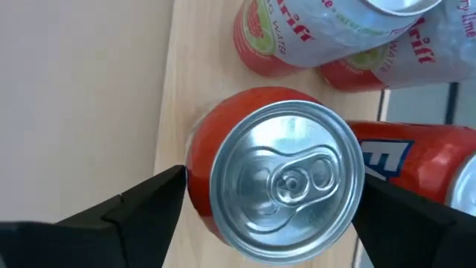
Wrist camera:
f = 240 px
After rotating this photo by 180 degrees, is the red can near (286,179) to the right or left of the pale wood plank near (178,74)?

Left.

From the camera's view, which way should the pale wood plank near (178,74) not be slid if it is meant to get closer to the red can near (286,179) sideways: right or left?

Left.

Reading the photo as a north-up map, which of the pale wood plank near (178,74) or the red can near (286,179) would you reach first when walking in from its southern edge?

The red can.

